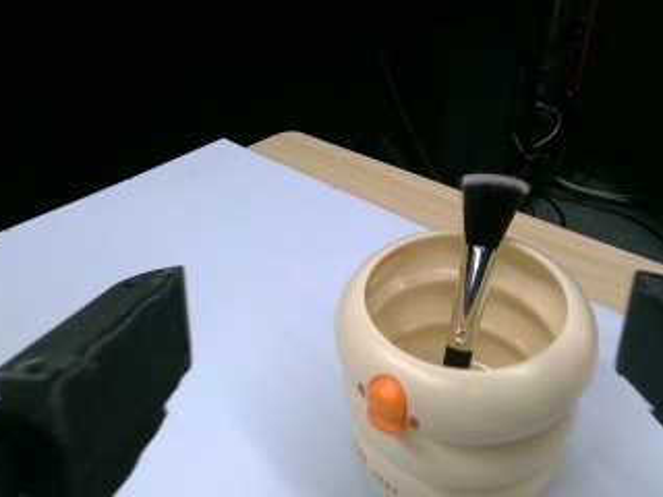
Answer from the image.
| estimated depth of the surface at (x=303, y=245) (centimeters) | 37.7 |
| the small orange knob at (x=386, y=402) distance from lens (centimeters) | 15.2 |
| estimated depth of the makeup brush at (x=479, y=266) (centimeters) | 19.1 |
| depth to the surface at (x=7, y=206) (centimeters) | 87.1 |
| the makeup brush at (x=479, y=266) to the small orange knob at (x=386, y=402) dist (centimeters) | 7.4 |
| camera-to-surface at (x=278, y=216) distance (centimeters) | 41.7 |
| point-to-point distance the surface at (x=7, y=206)–the surface at (x=199, y=477) (centimeters) | 85.7 |
